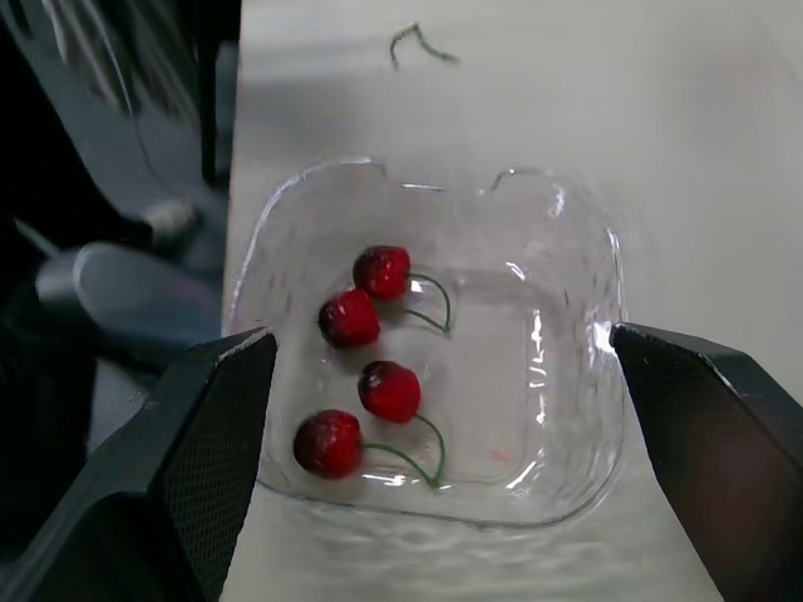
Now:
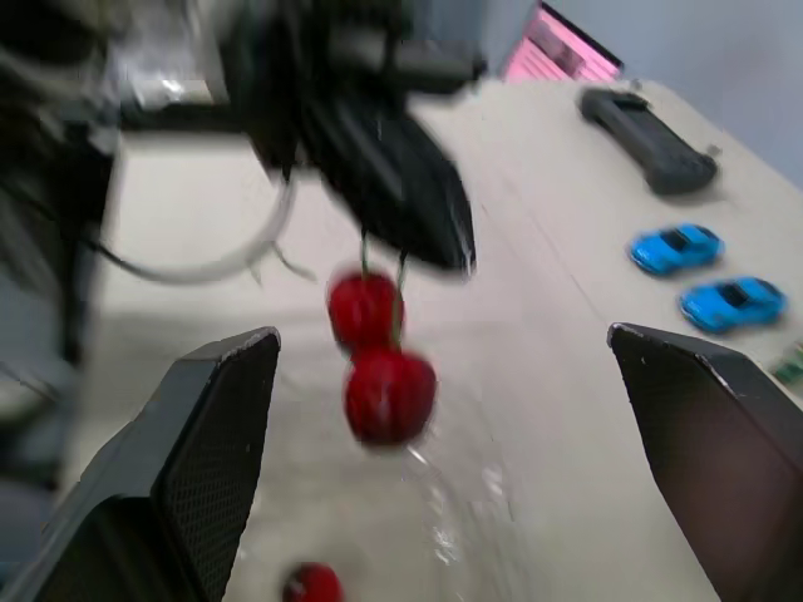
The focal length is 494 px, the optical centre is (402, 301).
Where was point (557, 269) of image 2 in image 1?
[760, 52]
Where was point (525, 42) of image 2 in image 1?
out of view
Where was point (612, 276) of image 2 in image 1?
out of view
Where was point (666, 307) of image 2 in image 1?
out of view
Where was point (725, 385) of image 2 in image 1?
on the gripper
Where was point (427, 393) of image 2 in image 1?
moved
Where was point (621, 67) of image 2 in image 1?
out of view
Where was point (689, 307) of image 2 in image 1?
out of view
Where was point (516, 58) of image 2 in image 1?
out of view
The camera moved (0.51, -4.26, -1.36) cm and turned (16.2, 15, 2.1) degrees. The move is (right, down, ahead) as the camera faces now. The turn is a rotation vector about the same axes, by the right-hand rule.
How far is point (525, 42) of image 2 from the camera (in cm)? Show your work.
Same point in image 1: out of view, so can't triangulate
Depth by eye: about 105.4 cm
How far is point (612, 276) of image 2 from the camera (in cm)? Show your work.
Same point in image 1: out of view, so can't triangulate
Depth by eye: about 45.2 cm
